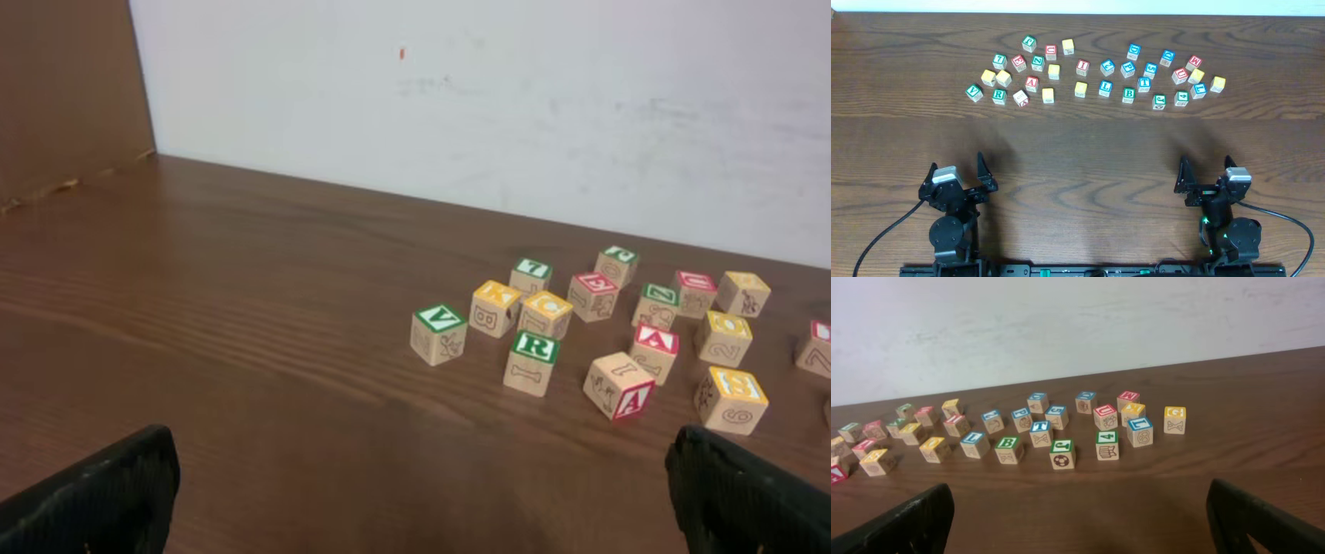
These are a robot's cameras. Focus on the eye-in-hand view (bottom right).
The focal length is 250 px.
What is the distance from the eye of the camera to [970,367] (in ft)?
2.042

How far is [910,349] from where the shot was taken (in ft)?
1.986

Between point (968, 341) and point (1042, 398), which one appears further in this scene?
point (968, 341)

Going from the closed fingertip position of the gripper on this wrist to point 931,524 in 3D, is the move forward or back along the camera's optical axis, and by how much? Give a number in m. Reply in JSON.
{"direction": "back", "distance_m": 0.018}

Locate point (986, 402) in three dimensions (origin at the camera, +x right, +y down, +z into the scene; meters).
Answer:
(-0.203, -0.026, 0.570)

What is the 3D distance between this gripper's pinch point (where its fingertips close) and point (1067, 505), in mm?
214

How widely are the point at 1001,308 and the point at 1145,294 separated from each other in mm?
309

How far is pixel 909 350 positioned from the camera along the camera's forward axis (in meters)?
0.607

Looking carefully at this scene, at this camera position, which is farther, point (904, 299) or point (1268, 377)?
point (904, 299)

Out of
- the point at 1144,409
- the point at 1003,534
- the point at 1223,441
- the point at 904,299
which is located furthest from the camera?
the point at 904,299

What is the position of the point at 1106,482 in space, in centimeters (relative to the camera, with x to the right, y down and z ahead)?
(3.9, 8.7, 31.6)

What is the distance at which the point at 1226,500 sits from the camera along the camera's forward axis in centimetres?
8.1

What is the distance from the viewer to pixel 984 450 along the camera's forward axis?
0.402m

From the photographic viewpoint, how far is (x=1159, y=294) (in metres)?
0.514

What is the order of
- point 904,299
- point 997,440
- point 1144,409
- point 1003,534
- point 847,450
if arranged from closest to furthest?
point 1003,534, point 1144,409, point 997,440, point 847,450, point 904,299

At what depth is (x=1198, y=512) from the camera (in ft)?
0.856

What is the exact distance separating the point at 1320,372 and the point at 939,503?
0.630 m

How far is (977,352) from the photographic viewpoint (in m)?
0.601

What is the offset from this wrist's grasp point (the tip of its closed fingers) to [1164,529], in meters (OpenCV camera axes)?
(0.090, 0.081, 0.157)

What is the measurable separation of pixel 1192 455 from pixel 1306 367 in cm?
35.9

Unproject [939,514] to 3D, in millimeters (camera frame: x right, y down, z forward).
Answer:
(-45, 33, 81)

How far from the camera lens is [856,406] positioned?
69.2 centimetres

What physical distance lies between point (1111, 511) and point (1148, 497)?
0.154 feet

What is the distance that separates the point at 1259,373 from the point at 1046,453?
1.468 ft

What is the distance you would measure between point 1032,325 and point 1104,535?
464 mm

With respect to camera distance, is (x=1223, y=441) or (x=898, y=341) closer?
(x=1223, y=441)

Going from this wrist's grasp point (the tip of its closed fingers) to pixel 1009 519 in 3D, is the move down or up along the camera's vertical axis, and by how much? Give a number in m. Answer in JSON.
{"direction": "down", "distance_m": 0.089}
